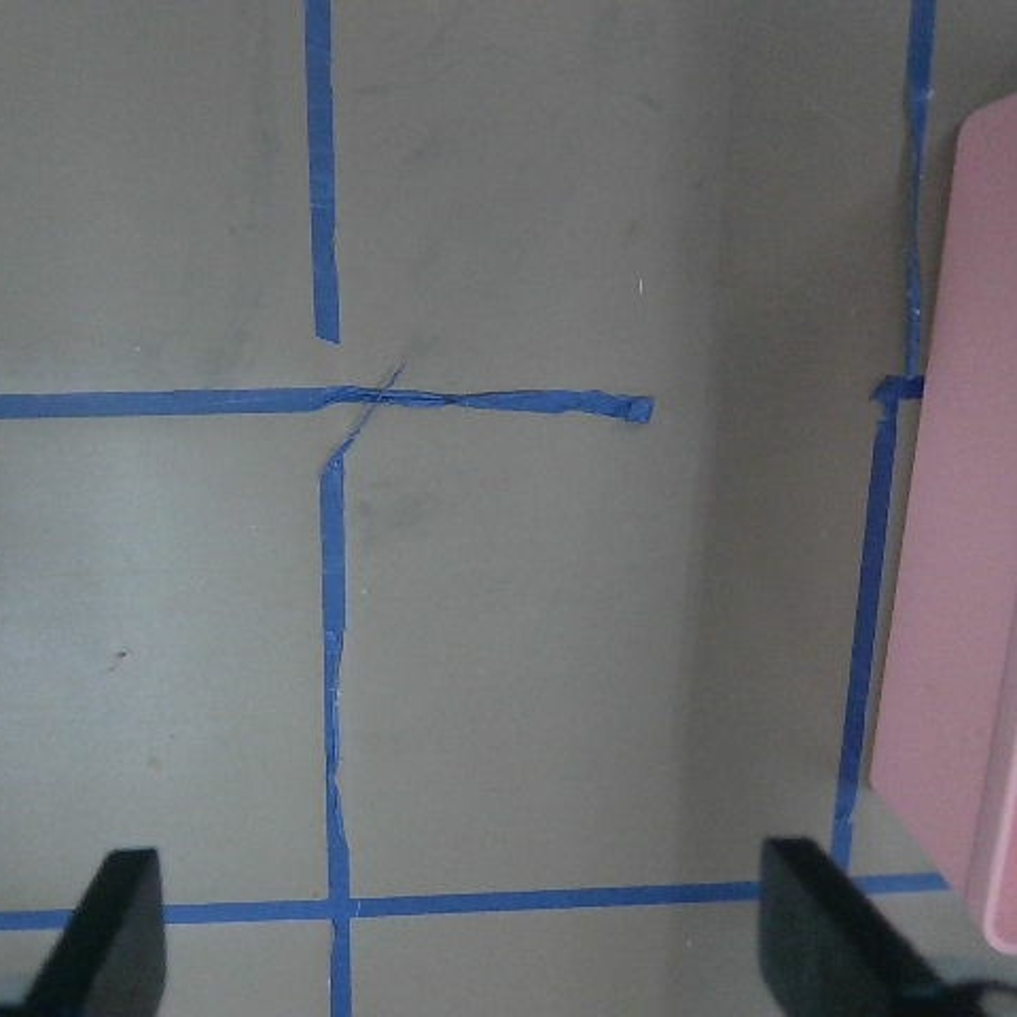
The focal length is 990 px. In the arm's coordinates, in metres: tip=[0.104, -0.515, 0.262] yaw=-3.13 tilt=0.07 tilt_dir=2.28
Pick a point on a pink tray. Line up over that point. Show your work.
Pink tray: pixel (962, 763)
Where the gripper would land: (383, 543)
Gap right in the image ~ 0.219 m
Gap up in the image ~ -0.082 m
Image right, in the arm's axes = (cos(yaw), sin(yaw)) = (cos(-3.13), sin(-3.13)) = (-1.000, -0.012)
Image up, in the arm's axes = (-sin(yaw), cos(yaw)) = (0.012, -1.000)
Move = gap right * image right + gap up * image up = 0.219 * (-1.000, -0.012) + (-0.082) * (0.012, -1.000) = (-0.220, 0.079) m
Goal = tip + move = (0.104, -0.515) + (-0.220, 0.079) = (-0.116, -0.436) m
Length of the move = sqrt((-0.220)**2 + 0.079**2) = 0.234 m
Lined up already (within 0.02 m)? 0.234 >= 0.02, so no
